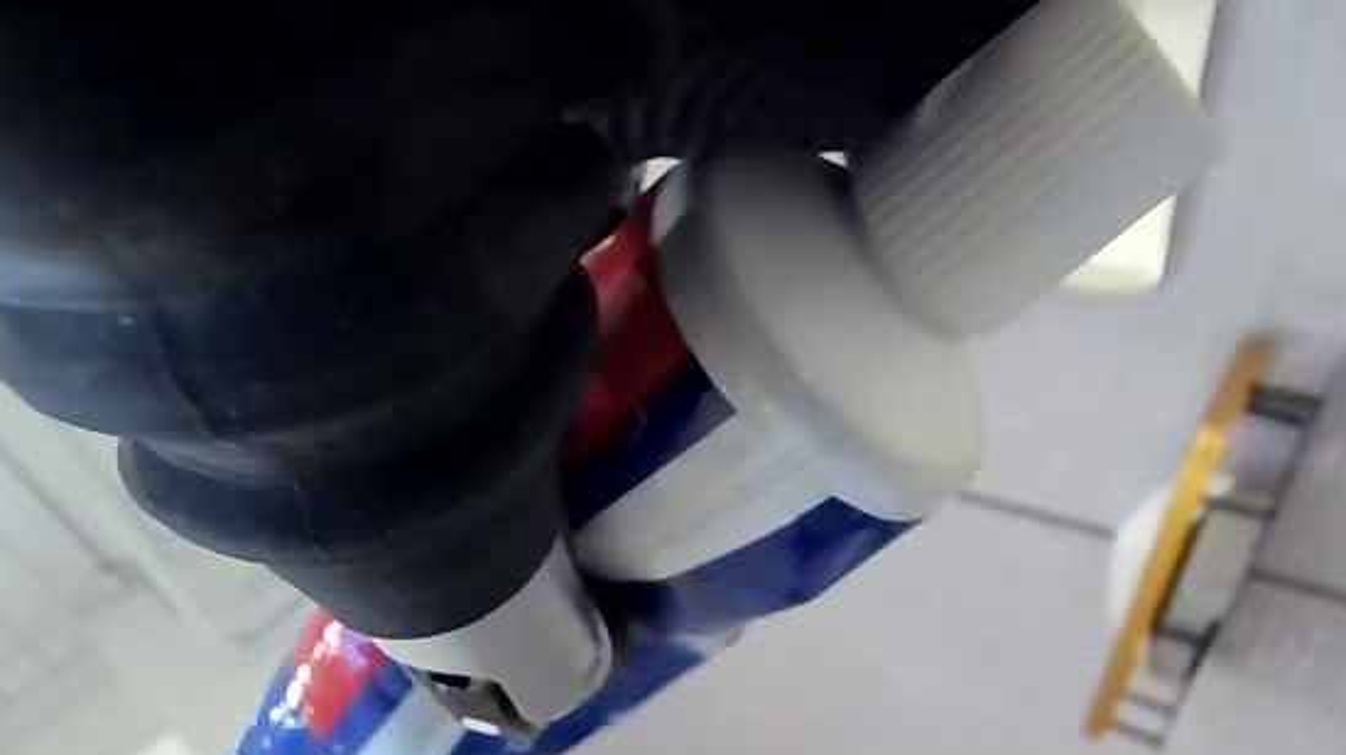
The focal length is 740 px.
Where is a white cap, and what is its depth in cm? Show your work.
Position in the image: (1065, 131)
Endpoints: (954, 74), (1094, 251)
Size in the image = √((1094 - 954)² + (251 - 74)²) = 226 px
True size ≈ 2.3 cm
Depth = focal length · true size / size in the image = 740 · 2.3 / 226 = 7.5 cm
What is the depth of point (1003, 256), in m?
0.076
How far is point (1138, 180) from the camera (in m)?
0.074
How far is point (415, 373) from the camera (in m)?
0.060
